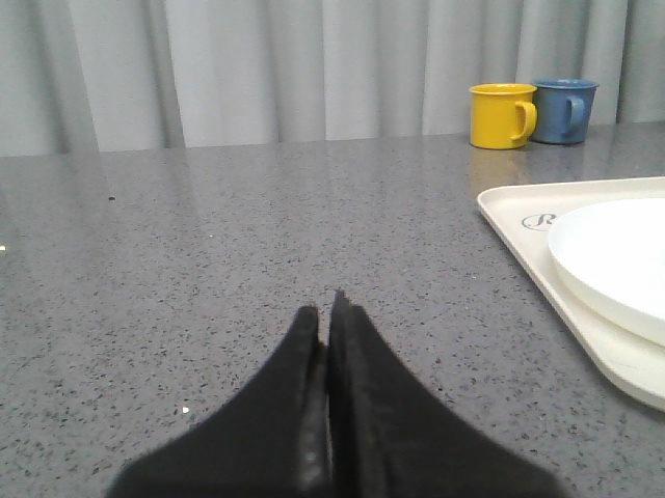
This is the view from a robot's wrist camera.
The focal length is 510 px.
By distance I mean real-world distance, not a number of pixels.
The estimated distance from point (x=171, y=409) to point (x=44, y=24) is 63.8 cm.
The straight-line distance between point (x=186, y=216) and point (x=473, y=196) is 26.2 cm.
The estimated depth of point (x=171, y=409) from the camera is 23.0 cm.
